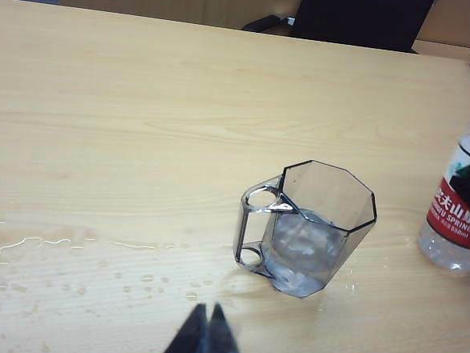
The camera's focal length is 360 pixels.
I need to line up with the mug. How far sideways? Use inches.
2.2 to the right

Advance the TCP 10 inches along its approach direction: would it remain short of the mug?
no

Camera distance of the bottle? Use inches. Digits only.
14.1

Horizontal alignment with the bottle requires moving which way, left or right?
right

